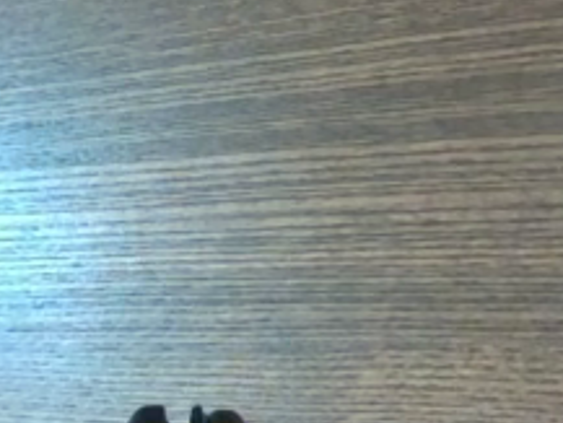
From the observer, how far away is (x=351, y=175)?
20.8 cm

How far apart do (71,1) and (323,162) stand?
0.084 meters

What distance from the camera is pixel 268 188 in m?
0.213

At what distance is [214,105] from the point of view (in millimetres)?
216

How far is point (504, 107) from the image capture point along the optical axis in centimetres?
19.8

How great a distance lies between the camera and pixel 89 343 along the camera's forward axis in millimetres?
227

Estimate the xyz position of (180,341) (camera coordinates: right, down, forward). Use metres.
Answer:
(-0.027, 0.033, 0.220)

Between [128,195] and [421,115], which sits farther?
[128,195]

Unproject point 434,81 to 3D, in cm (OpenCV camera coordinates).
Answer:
(3.6, -3.1, 20.2)

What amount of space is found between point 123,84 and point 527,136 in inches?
4.06

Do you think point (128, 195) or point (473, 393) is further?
point (128, 195)

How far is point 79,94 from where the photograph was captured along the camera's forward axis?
22.7 centimetres

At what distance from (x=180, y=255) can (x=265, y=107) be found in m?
0.044

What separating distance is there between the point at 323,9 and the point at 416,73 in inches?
1.12

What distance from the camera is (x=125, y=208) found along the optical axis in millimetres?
223

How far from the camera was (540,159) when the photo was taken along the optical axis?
7.74 inches

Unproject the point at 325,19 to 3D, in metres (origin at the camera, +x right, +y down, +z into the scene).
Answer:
(0.011, -0.048, 0.208)

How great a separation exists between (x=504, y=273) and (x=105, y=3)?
0.124m

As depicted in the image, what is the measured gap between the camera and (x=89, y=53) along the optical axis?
0.225m

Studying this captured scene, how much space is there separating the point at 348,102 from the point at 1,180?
3.97 inches
